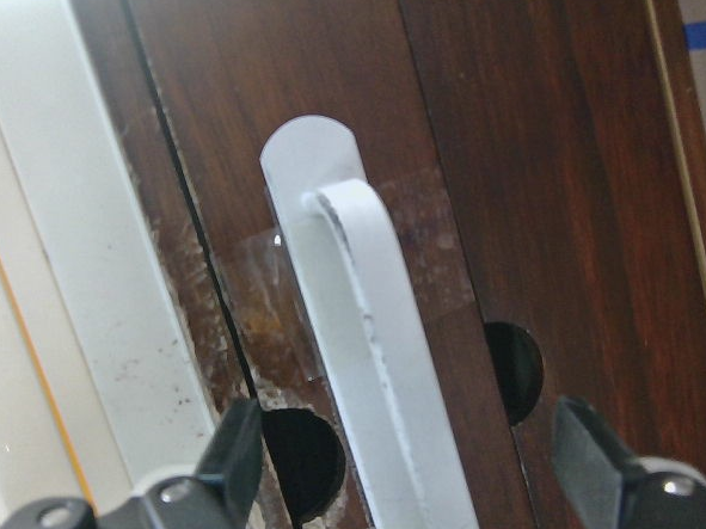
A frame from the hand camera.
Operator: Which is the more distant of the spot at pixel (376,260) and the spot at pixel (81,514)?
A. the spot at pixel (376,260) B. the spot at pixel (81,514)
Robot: A
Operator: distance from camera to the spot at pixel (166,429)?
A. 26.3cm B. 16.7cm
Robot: B
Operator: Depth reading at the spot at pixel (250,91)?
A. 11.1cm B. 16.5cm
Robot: B
